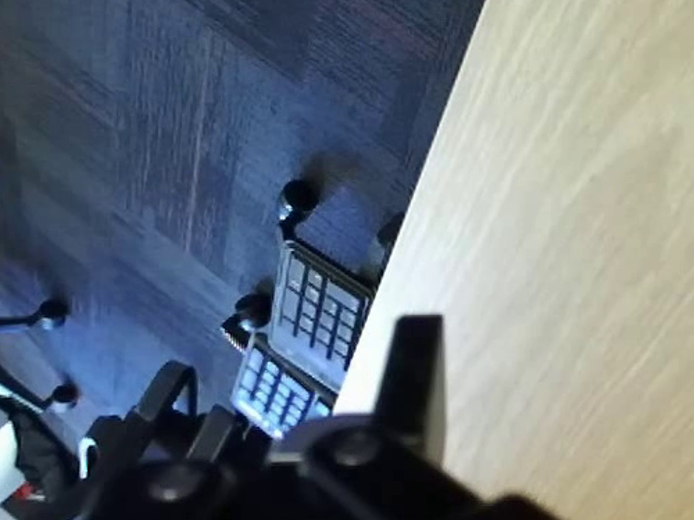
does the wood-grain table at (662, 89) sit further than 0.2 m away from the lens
Yep
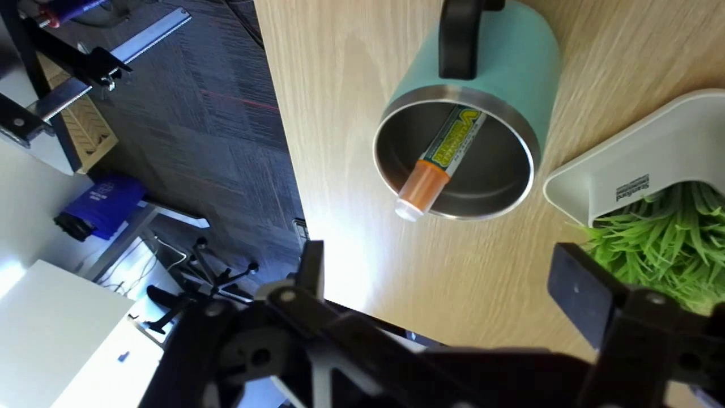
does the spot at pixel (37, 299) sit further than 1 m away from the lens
Yep
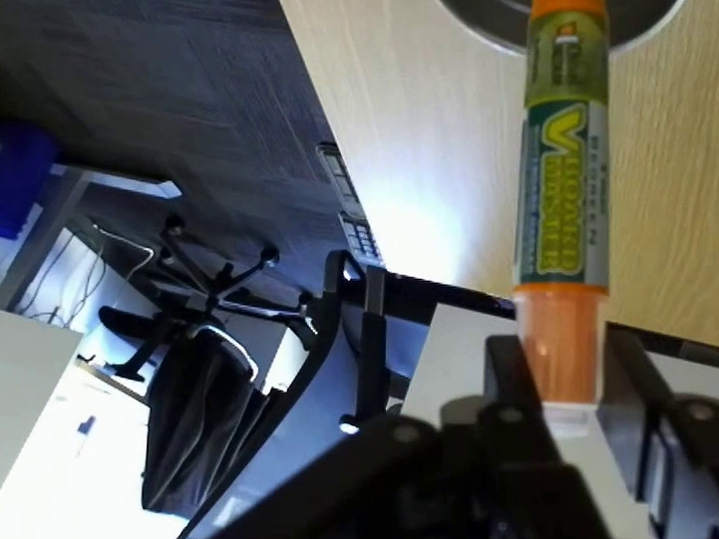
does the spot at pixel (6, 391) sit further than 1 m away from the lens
Yep
